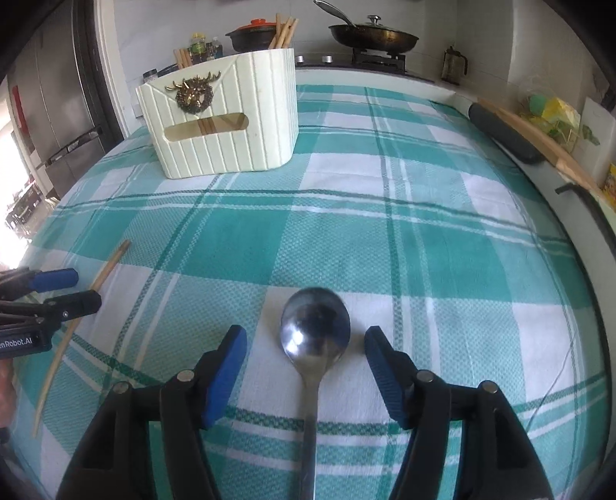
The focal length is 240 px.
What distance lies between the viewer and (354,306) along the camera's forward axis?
135 millimetres

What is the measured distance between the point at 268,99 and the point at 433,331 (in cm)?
21.9

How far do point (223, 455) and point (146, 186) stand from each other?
11.58 inches

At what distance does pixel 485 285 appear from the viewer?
13.6 centimetres

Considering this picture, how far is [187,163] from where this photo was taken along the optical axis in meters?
0.22

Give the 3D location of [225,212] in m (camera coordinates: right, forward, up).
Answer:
(-0.068, 0.191, 0.046)

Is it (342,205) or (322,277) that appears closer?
(322,277)

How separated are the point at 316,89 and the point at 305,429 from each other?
2.097 ft

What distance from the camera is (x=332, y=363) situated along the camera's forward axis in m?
0.11

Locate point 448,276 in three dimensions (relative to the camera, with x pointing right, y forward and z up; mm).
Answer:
(100, 143, -7)

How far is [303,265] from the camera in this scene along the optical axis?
0.15 m

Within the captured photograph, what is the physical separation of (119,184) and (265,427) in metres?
0.36

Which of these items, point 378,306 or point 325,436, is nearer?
point 325,436

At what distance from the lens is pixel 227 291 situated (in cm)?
14.4

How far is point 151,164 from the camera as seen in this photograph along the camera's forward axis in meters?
0.28

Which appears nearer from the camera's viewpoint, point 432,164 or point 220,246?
point 220,246

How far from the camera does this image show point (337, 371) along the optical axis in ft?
0.37

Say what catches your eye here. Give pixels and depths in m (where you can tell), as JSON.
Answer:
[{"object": "orange lid", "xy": [254, 25]}, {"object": "checked cloth", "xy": [385, 239], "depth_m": 0.166}]
